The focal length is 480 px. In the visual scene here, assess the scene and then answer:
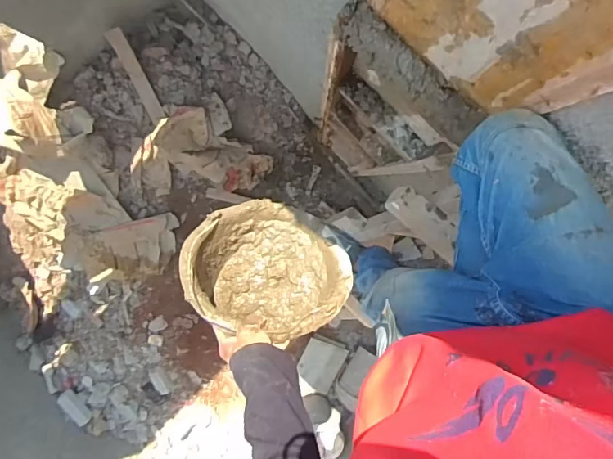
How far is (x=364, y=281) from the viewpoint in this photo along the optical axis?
1.210 meters

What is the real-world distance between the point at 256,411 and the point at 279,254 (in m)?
0.336

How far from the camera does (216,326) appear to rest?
2.091 ft

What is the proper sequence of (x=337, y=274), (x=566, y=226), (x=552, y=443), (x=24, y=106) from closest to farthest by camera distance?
(x=552, y=443)
(x=566, y=226)
(x=337, y=274)
(x=24, y=106)

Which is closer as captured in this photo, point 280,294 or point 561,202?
point 561,202

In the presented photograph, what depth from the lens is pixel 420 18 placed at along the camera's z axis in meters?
0.715

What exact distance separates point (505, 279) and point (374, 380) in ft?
0.761

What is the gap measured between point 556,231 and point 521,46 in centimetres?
22.3

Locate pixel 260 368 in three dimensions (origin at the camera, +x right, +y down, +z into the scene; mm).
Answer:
(-53, 161, 544)

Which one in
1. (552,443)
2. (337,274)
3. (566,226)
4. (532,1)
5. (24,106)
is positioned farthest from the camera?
(24,106)

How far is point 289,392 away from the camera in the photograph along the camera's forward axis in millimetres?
552

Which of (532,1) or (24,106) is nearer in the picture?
(532,1)

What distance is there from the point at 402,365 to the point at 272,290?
0.314 meters

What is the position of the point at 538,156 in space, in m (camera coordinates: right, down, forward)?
(0.293, -0.091, 0.614)

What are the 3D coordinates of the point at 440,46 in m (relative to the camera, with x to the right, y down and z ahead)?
(0.203, -0.278, 0.740)

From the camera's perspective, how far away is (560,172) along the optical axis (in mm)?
605

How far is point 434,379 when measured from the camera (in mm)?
473

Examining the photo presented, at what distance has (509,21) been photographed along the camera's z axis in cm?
55.5

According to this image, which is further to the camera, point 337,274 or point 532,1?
point 337,274

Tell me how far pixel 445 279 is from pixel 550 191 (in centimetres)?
23.1

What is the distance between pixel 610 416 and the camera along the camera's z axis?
0.321 meters

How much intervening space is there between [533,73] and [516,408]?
44.1 cm

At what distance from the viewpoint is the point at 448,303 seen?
28.68 inches
